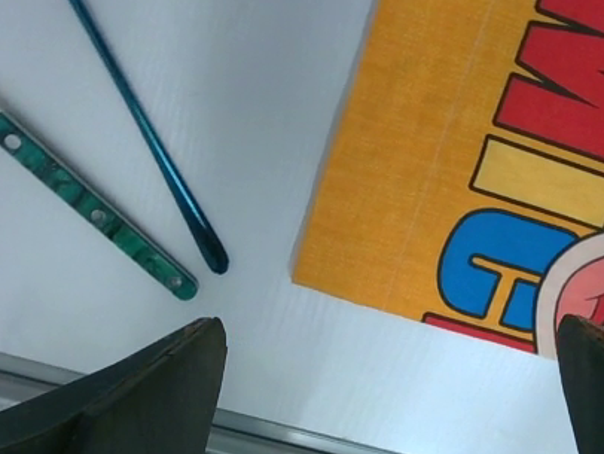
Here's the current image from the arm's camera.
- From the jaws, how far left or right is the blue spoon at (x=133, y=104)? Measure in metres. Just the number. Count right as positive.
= -0.114
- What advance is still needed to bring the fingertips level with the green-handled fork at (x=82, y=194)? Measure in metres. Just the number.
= 0.106
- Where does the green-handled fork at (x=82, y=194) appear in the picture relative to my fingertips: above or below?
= above
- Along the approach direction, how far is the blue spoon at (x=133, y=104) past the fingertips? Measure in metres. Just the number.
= 0.133
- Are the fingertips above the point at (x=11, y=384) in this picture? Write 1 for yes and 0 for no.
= 1
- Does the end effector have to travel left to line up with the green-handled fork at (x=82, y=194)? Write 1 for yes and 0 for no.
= 1
